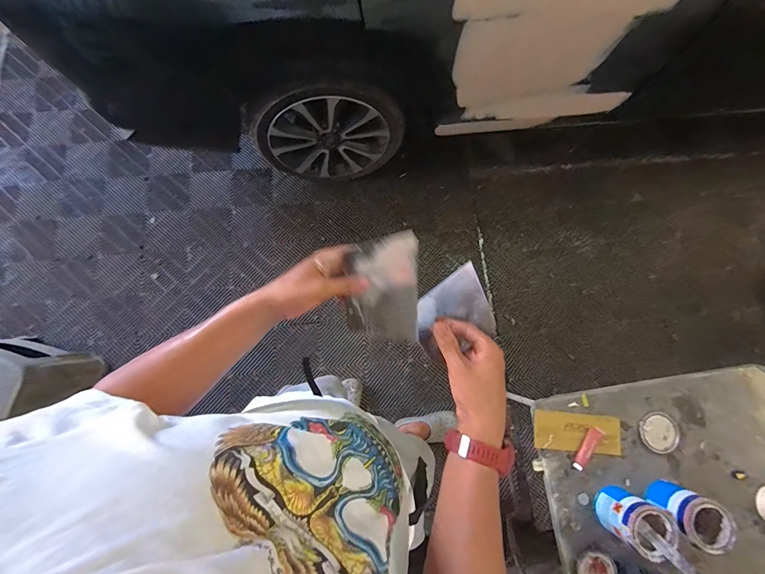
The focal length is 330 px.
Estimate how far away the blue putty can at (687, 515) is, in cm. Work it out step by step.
Edges: (657, 480), (731, 548)
Physical span ≈ 23.7 cm
Apparent span = √((731 − 657)² + (548 − 480)²) = 100 px
Distance from the camera = focal length × physical span ÷ apparent span = 330 × 23.7 ÷ 100 = 78.2 cm
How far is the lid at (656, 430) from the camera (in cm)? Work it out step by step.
Edges: (659, 412), (659, 454)
Physical span ≈ 11.2 cm
Apparent span = 454 − 412 = 42 px
Distance from the camera = focal length × physical span ÷ apparent span = 330 × 11.2 ÷ 42 = 88.0 cm
